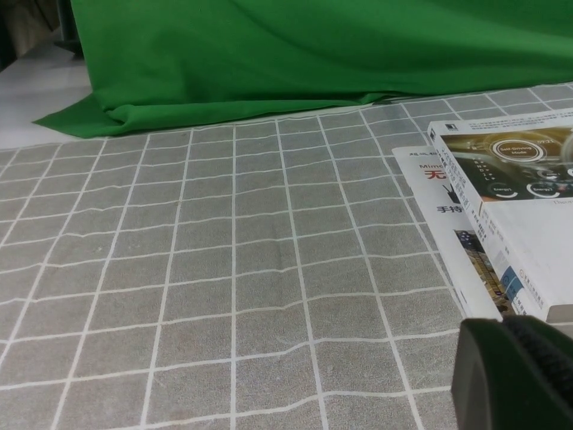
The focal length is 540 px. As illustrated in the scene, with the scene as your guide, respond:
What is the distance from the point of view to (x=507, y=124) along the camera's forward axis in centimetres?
40.7

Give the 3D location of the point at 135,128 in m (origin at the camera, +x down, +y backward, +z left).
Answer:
(-0.092, -0.576, 0.160)

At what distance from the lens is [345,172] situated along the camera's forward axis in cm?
46.0

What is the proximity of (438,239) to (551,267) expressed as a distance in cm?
10.1

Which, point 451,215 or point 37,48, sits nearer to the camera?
point 451,215

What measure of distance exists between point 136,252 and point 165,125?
21.9 cm

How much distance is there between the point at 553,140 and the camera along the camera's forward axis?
378mm

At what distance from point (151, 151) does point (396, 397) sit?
36.5 centimetres

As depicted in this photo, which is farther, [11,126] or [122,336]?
[11,126]

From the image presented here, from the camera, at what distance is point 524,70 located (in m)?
0.584

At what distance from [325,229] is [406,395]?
0.152 m

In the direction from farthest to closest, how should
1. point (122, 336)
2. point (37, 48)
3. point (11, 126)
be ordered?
point (37, 48), point (11, 126), point (122, 336)

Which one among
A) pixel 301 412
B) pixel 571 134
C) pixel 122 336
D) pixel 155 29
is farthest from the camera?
pixel 155 29

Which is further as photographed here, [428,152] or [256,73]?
[256,73]

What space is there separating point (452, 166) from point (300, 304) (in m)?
0.150

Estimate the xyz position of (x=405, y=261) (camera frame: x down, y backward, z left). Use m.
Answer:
(0.031, -0.354, -0.079)

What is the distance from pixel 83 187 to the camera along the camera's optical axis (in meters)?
0.492

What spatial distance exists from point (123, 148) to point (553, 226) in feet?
1.346

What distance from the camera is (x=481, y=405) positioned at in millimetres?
96

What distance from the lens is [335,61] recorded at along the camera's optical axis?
0.581 metres

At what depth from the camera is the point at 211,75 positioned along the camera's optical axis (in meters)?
0.578

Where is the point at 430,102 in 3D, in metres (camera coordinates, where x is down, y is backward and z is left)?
(-0.117, -0.559, -0.149)

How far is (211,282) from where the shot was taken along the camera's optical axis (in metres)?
0.360
